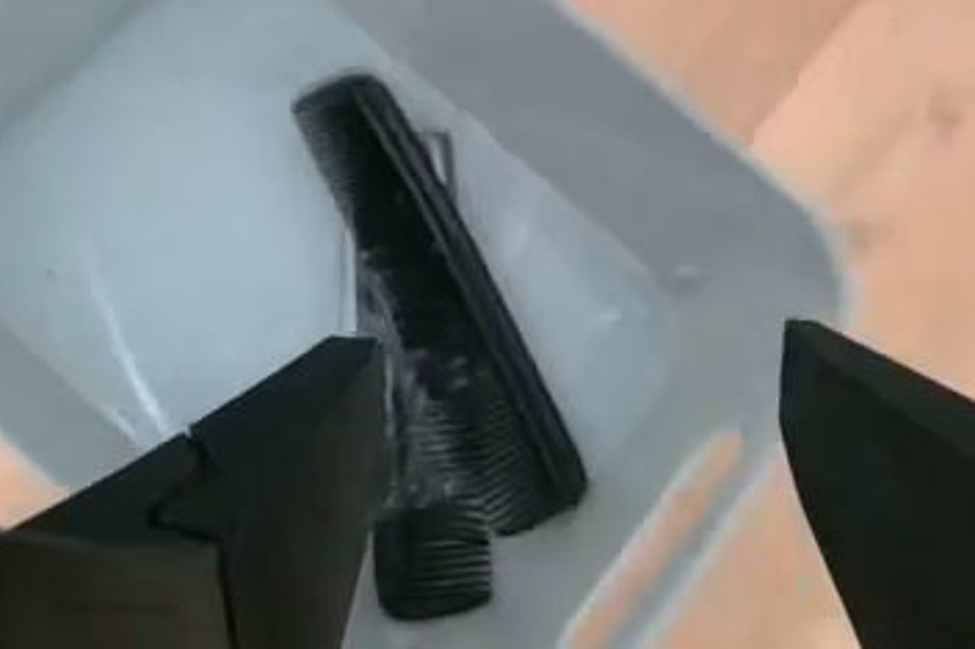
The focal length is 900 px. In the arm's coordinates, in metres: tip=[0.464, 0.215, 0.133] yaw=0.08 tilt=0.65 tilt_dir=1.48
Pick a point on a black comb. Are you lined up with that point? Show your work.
Black comb: pixel (437, 296)
Going straight down, the gripper lands at: (478, 411)
Error right in the image ≈ -0.011 m
Error up in the image ≈ 0.028 m
Image right, in the arm's axes = (cos(yaw), sin(yaw)) = (cos(0.08), sin(0.08)) = (0.997, 0.080)
Image up, in the arm's axes = (-sin(yaw), cos(yaw)) = (-0.080, 0.997)
Move = error right × image right + error up × image up = -0.011 × (0.997, 0.080) + 0.028 × (-0.080, 0.997) = (-0.013, 0.027) m
New position = tip + move = (0.464, 0.215) + (-0.013, 0.027) = (0.451, 0.242) m
Length of the move = √((-0.013)² + 0.027²) = 0.030 m
Lined up (within 0.02 m)? 0.030 ≥ 0.02, so no
